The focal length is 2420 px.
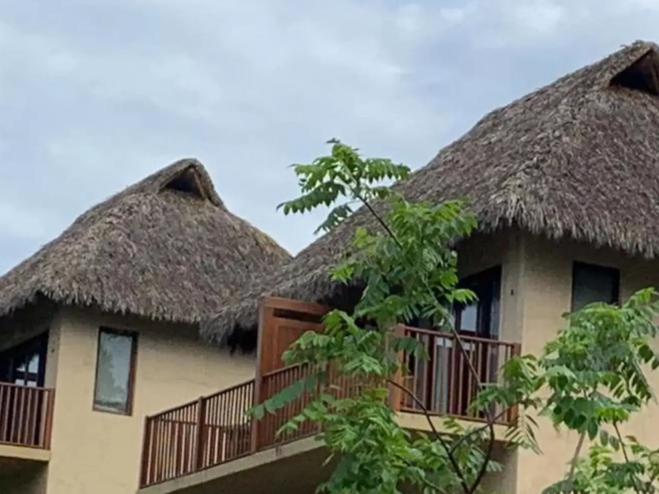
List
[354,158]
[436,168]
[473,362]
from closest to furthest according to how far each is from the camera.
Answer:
[354,158], [473,362], [436,168]

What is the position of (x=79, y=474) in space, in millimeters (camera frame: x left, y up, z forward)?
(3399, -3096, 33075)

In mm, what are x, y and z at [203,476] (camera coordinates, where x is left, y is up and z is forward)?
(1410, -2580, 27200)

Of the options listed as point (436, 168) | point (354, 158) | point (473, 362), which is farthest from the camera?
point (436, 168)

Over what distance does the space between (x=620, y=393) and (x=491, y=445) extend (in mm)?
720

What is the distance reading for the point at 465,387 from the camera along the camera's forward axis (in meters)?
24.5

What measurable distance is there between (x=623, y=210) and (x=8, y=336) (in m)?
12.9

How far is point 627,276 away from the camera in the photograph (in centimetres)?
2550

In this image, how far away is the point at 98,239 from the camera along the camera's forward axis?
34.1 meters

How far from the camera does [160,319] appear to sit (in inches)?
1325

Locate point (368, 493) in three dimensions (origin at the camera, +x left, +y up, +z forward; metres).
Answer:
(-0.20, -1.23, 12.05)

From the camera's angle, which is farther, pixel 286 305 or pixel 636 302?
pixel 286 305

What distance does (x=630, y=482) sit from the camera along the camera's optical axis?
12707mm

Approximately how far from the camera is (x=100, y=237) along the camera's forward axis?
34.2 m

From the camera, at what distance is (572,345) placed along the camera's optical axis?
40.4 ft

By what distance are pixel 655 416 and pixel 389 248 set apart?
1353 cm

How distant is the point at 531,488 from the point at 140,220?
12765 millimetres

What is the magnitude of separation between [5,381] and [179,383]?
106 inches

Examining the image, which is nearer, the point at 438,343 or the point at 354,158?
the point at 354,158

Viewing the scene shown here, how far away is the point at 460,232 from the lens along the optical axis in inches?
472

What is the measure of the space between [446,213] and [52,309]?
2233 centimetres

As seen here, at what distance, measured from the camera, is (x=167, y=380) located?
3418 centimetres
